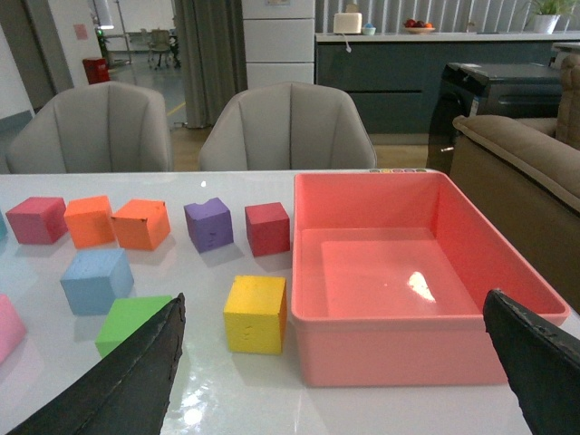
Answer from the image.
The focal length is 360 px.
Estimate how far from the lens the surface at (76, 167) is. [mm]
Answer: Around 1095mm.
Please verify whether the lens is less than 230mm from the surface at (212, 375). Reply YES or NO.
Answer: NO.
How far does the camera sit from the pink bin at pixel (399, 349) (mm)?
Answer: Around 330mm.
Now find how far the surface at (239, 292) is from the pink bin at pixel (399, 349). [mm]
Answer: Around 177mm.
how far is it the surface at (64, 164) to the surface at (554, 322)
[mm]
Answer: Around 1231mm.
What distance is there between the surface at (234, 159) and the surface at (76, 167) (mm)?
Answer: Around 499mm.
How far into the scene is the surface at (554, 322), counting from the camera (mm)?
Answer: Around 312mm.
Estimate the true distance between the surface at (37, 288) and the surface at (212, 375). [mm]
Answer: Around 315mm.
